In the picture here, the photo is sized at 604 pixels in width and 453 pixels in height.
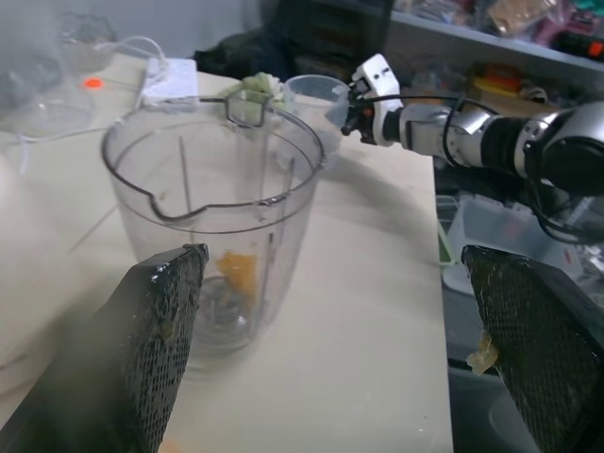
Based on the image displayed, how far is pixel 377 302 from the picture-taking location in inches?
14.72

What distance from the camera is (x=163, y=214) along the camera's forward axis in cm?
17.1

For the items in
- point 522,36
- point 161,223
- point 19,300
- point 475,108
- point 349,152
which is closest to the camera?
point 161,223

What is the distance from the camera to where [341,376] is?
308 millimetres

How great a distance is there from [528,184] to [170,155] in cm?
33.4

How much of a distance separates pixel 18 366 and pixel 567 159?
1.522 ft

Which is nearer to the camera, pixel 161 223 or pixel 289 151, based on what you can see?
pixel 161 223

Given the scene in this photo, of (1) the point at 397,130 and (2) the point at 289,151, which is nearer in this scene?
(2) the point at 289,151

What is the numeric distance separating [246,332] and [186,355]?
237 mm

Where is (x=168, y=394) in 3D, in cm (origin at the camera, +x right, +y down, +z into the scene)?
(-2.6, 3.3, 7.1)

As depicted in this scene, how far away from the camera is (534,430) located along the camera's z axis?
0.230 feet

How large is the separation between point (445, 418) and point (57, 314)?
0.31m

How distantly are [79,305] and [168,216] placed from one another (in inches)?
6.97

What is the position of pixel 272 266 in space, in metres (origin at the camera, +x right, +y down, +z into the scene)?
(-0.018, 0.025, 0.235)

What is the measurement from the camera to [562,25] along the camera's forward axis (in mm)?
1241

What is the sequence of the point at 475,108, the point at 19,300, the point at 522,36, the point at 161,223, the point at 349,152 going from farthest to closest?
the point at 522,36
the point at 349,152
the point at 475,108
the point at 19,300
the point at 161,223

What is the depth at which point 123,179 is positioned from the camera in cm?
18.2

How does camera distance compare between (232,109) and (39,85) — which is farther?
(39,85)

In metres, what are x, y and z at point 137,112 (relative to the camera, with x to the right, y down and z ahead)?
(-0.099, -0.070, 0.224)

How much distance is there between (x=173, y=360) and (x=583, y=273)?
144.4cm

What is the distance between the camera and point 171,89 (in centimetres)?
63.6

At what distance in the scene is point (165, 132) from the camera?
0.823 feet

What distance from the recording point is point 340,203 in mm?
486
